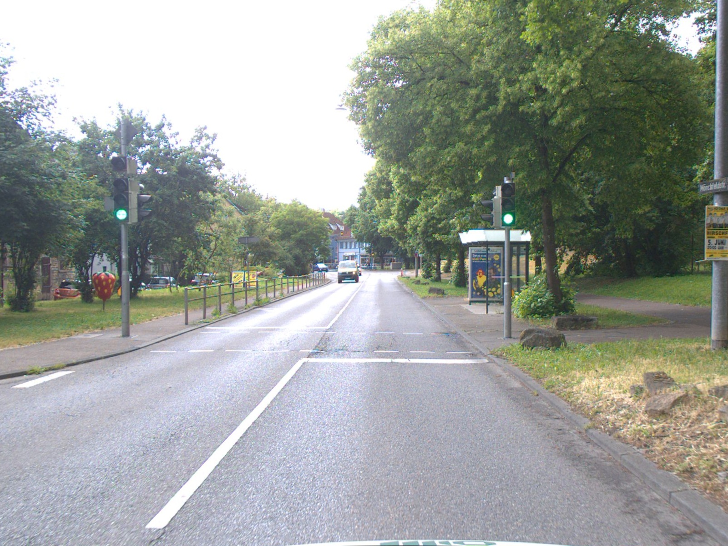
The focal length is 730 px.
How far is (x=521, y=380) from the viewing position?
10308 mm

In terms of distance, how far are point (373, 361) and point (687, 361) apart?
198 inches

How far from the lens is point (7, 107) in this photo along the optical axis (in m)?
19.4

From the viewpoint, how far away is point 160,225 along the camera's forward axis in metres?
28.3

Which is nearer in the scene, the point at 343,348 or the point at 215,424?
the point at 215,424

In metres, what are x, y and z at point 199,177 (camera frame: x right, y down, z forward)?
(-6.55, -3.62, 29.59)

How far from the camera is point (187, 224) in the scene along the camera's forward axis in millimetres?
29873

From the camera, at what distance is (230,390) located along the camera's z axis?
9.95m

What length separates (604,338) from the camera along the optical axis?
15.0m

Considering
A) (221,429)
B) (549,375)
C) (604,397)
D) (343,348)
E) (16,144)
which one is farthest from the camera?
(16,144)

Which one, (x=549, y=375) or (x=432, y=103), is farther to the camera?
(x=432, y=103)

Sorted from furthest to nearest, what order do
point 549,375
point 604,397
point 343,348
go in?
point 343,348 > point 549,375 > point 604,397

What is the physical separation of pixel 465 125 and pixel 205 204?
16.0 m

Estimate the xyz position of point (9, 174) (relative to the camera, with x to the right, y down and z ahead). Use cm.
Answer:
(-860, -227, 1829)

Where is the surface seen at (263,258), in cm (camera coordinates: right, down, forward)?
(-665, -93, 4909)

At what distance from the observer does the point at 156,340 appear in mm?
16131

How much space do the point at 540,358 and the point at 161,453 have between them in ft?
23.2

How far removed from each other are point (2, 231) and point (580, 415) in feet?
51.3

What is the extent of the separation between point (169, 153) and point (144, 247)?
440 centimetres

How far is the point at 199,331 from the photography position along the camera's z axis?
1890 centimetres

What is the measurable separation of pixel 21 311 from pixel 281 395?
16.1 m

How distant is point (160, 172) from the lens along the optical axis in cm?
3159

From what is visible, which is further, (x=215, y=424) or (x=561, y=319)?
(x=561, y=319)
